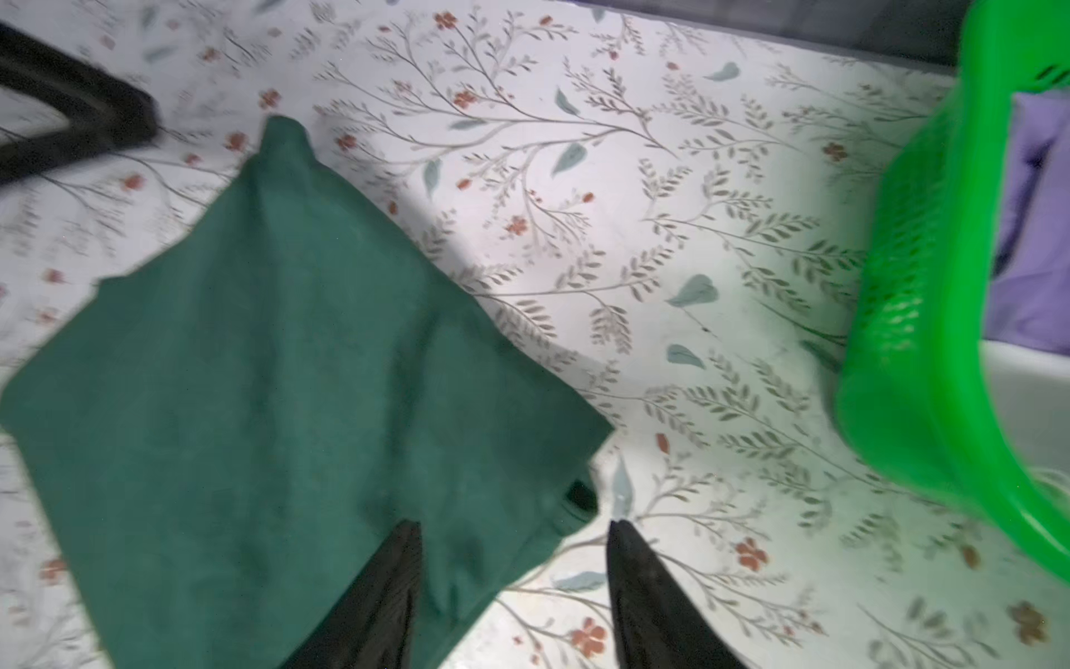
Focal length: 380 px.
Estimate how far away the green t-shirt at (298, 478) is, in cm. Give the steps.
Physical span ≈ 27.7 cm
Edges: (105, 279), (456, 642)
Span in the image = √((456 - 105)² + (642 - 279)²) = 505 px
Distance = focal length · physical span / span in the image = 380 · 27.7 / 505 = 20.8 cm
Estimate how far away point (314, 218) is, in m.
0.207
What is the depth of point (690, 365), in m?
0.218
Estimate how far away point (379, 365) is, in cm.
19.8
